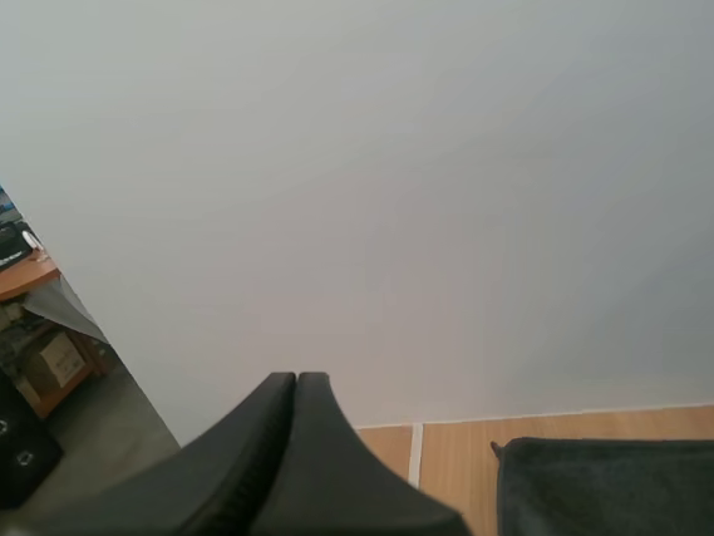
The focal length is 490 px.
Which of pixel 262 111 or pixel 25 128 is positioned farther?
pixel 25 128

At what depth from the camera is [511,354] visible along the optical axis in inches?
18.86

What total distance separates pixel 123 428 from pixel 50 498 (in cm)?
34.0

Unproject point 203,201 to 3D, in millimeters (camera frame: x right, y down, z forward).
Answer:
(-142, -62, 449)

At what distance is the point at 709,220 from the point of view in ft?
1.244

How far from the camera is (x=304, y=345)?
52.2 centimetres

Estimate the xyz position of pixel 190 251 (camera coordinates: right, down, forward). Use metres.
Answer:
(-0.166, -0.016, 0.483)

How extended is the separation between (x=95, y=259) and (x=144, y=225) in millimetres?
83

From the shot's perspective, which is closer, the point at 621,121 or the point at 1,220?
the point at 621,121

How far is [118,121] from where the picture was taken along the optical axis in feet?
1.380

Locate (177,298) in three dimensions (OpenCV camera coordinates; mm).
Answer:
(-193, 32, 519)

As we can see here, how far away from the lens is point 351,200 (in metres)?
0.423

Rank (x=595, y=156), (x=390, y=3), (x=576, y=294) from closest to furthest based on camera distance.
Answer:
(x=390, y=3) → (x=595, y=156) → (x=576, y=294)

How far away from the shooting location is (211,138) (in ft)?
1.359

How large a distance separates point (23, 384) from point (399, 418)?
2149 millimetres

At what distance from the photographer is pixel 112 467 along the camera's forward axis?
5.836 feet

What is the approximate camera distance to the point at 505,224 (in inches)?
16.15

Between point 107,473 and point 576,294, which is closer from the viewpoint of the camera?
point 576,294

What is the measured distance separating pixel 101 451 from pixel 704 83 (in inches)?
84.98

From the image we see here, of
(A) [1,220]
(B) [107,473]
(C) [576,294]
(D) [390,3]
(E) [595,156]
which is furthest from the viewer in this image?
(A) [1,220]

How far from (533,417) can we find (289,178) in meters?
0.350

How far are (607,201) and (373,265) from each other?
202mm

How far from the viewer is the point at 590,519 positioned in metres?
0.398
